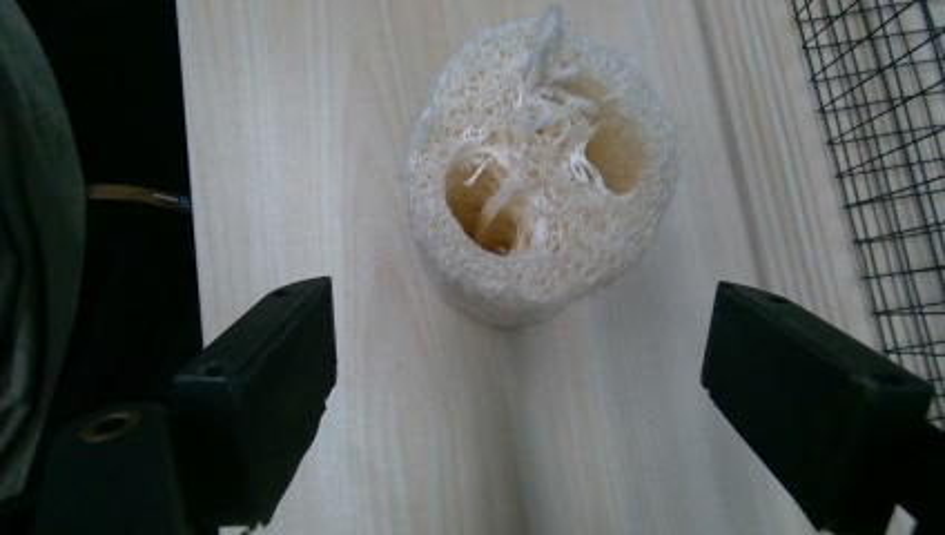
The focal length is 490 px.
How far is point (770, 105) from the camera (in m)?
0.19
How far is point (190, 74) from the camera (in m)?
0.19
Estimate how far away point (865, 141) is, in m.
0.19
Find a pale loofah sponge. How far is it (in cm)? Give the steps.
Location: (540, 172)
Edges: (416, 233), (654, 92)
Apparent size = sqrt((654 - 416)^2 + (233 - 92)^2) = 277 px
Physical size: about 5.9 cm
Depth = focal length * physical size / apparent size = 490 * 5.9 / 277 = 10.4 cm
